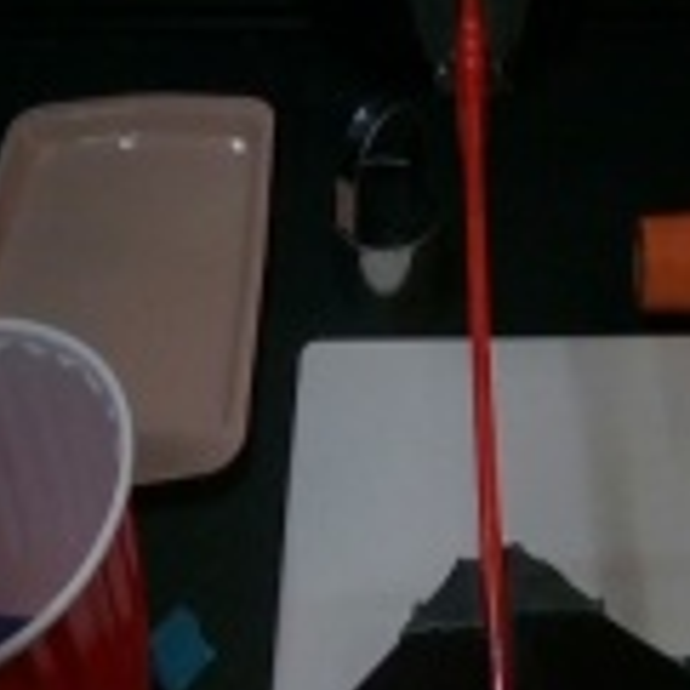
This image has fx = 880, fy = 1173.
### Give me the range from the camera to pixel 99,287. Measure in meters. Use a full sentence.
Pixel 99,287 has a depth from the camera of 0.483 m.

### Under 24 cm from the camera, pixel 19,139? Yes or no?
no

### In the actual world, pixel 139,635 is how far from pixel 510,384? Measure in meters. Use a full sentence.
Measured in 3D, the distance from pixel 139,635 to pixel 510,384 is 0.207 m.

